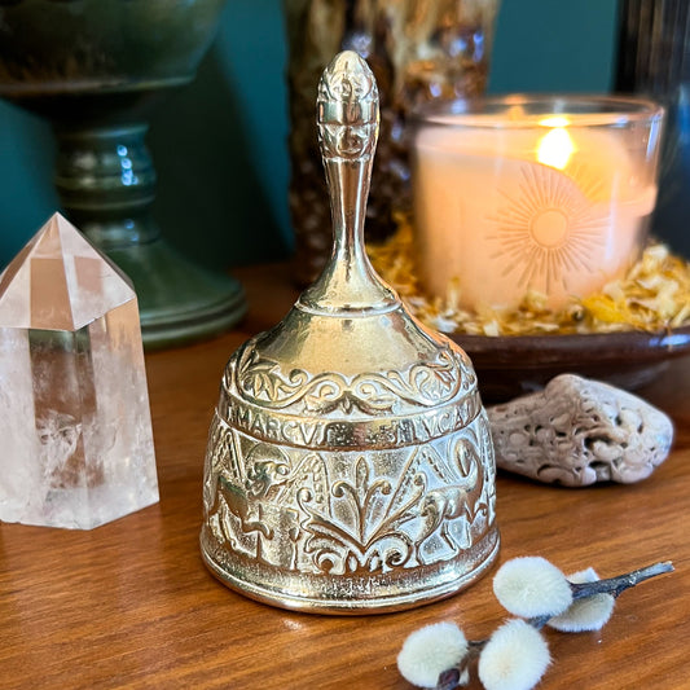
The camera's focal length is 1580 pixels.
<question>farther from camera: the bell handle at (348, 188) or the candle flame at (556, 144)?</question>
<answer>The candle flame.</answer>
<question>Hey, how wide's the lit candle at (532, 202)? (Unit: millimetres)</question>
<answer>Around 70 mm.</answer>
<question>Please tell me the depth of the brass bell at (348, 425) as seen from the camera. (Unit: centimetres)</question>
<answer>Around 34.4 cm.</answer>
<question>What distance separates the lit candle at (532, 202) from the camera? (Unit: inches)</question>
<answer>Around 17.8 in.</answer>
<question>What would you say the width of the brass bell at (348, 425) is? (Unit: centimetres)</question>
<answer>Around 6.1 cm.</answer>
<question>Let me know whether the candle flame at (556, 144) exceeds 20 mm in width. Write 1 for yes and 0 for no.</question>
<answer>0</answer>
